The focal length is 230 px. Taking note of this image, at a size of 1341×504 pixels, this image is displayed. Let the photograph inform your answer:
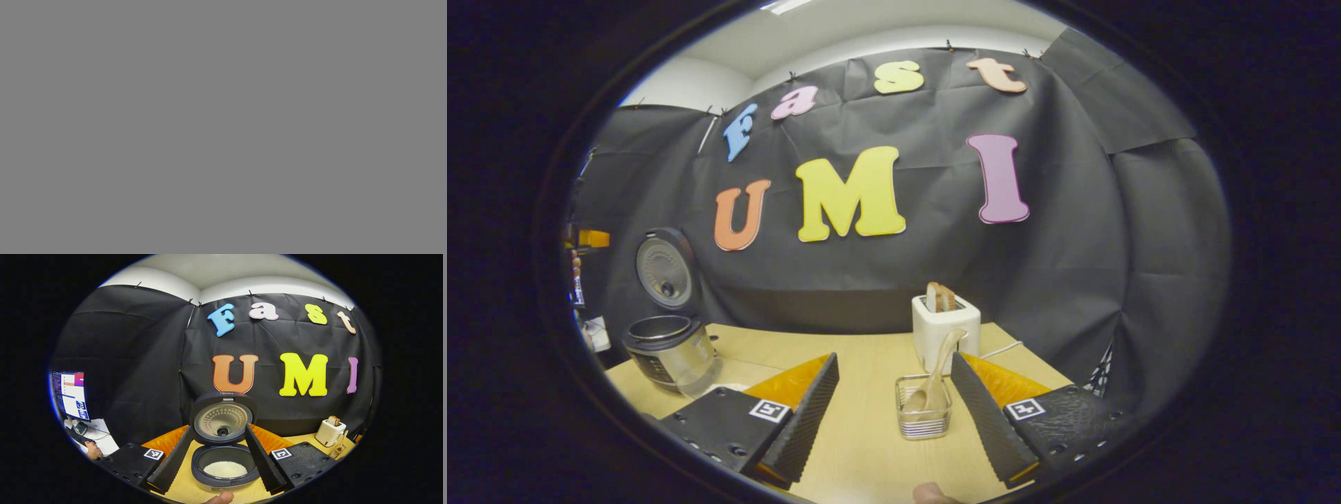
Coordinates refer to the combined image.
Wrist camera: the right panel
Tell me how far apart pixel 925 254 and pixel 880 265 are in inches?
5.25

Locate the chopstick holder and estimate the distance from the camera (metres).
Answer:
(923, 406), 0.260 metres

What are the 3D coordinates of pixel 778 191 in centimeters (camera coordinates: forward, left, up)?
(71.8, 39.8, 33.0)

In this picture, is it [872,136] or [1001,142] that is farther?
[872,136]

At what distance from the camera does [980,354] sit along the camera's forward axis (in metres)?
0.499

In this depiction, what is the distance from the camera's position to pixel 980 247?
1.984 feet

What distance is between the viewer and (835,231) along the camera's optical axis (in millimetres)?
682

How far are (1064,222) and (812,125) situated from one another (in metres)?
0.953

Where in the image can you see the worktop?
[865,448]

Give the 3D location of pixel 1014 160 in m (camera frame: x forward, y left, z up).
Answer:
(0.520, -0.360, 0.366)

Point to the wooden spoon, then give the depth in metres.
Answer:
(935, 382), 0.291 metres

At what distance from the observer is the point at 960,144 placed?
0.565 m

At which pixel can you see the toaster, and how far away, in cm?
(944, 328), 41.2 cm

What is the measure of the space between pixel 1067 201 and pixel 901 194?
0.521 meters

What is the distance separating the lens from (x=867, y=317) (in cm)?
70.9

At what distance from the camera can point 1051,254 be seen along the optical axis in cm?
56.3

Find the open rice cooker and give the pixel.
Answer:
(670, 349)

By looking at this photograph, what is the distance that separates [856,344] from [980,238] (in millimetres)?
499

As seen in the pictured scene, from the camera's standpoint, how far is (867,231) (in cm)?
65.8

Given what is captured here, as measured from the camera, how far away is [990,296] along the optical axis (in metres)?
0.651

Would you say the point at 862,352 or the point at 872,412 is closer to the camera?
the point at 872,412
